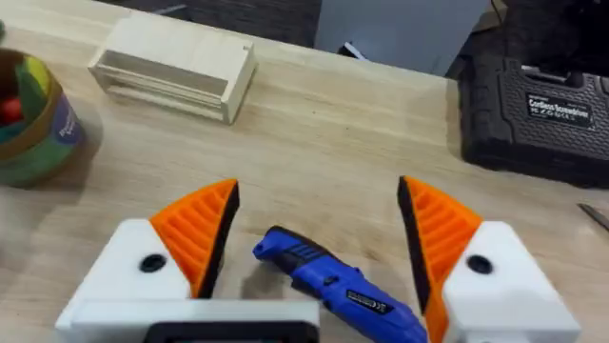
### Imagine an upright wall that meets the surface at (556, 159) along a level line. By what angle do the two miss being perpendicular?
80°

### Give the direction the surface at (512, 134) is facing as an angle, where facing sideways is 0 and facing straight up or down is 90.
87°

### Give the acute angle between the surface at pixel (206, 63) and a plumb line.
87°

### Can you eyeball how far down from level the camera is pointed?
64°

